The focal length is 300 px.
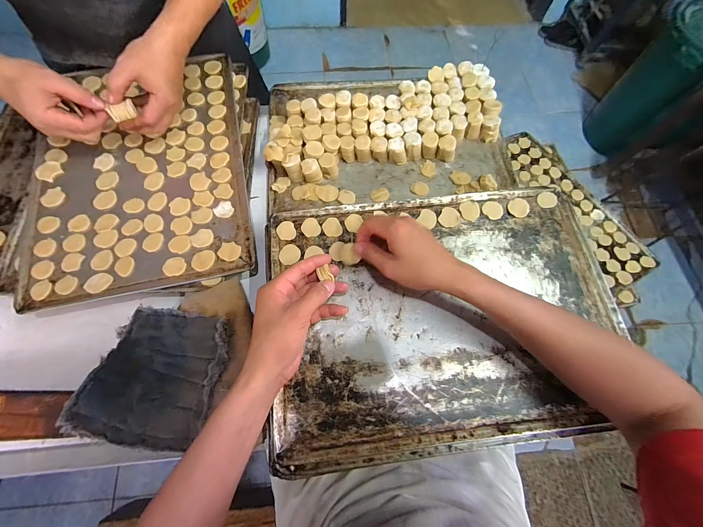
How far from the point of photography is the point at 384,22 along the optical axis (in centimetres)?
200.5

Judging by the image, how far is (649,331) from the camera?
1.303 m

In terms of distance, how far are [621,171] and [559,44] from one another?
1000mm

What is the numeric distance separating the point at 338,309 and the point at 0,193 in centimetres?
61.4

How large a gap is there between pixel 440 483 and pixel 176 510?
35.6 centimetres

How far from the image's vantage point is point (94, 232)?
1.494 feet

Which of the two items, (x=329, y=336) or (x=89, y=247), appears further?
(x=89, y=247)

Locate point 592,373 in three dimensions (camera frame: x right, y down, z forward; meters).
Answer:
(0.254, 0.115, 0.311)

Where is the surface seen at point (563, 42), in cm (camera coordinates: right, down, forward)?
(135.4, -141.5, 189.1)

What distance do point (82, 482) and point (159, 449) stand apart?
102.3 centimetres

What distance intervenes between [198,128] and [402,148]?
0.366m

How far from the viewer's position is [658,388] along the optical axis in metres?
0.290

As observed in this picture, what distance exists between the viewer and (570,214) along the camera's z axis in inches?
18.01

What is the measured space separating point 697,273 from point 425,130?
1767 mm

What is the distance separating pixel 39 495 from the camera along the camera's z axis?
0.989 metres

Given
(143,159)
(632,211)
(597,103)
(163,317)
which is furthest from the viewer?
(597,103)

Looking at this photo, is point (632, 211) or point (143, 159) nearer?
point (143, 159)

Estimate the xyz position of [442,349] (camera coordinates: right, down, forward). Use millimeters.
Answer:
(121, 114, 391)

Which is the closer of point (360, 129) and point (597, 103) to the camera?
point (360, 129)

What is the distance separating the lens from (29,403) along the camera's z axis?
0.393 metres

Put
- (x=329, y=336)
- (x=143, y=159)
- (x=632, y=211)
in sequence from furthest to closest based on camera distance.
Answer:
1. (x=632, y=211)
2. (x=143, y=159)
3. (x=329, y=336)

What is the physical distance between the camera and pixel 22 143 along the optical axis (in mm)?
528

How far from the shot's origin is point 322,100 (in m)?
0.560
